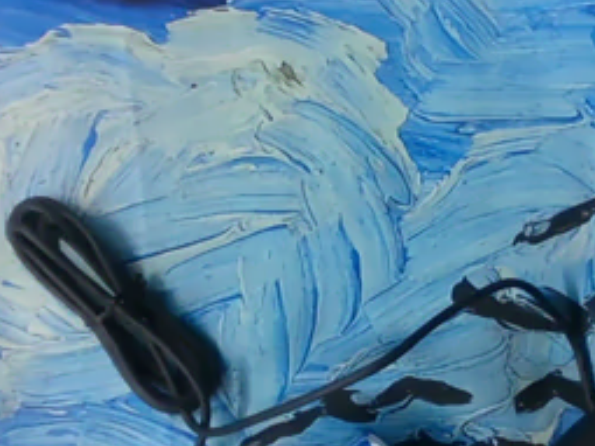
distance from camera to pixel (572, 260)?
43.1 cm
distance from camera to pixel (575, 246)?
43.1 cm
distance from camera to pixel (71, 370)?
43.9 cm
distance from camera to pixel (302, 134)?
44.1 cm
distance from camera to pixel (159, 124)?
44.5 cm
